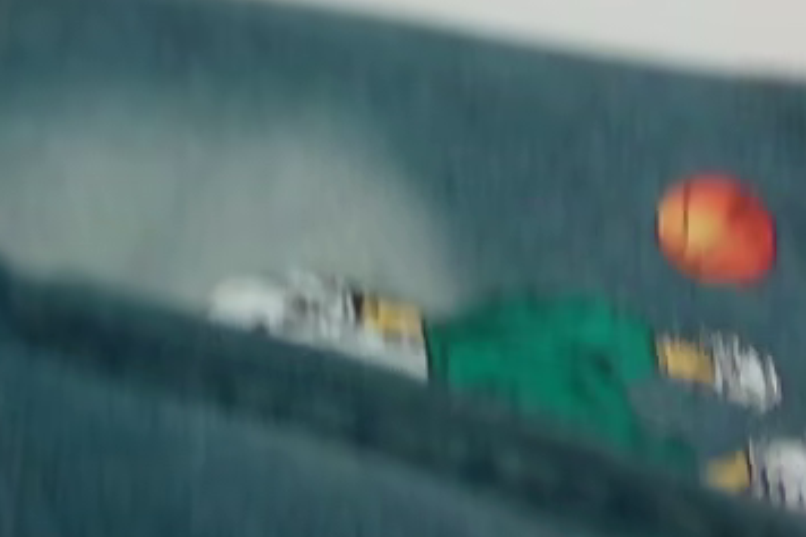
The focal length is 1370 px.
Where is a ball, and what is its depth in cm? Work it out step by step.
Pixel: (716, 227)
Edge pixels: (657, 229), (773, 229)
Size in the image = 773 − 657 = 116 px
Real size ≈ 2.7 cm
Depth = focal length × real size ÷ size in the image = 1370 × 2.7 ÷ 116 = 31.9 cm
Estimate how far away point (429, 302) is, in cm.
31.3
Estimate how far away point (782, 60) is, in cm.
35.9
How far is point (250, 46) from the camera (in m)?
0.359
